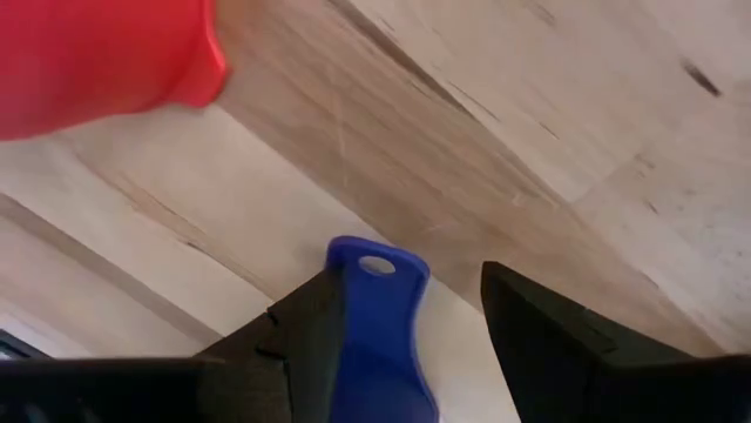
Operator: The red cup — how much sideways and how much up or down to line up? In mm, please. Positive means right and down.
Robot: [-64, -58]
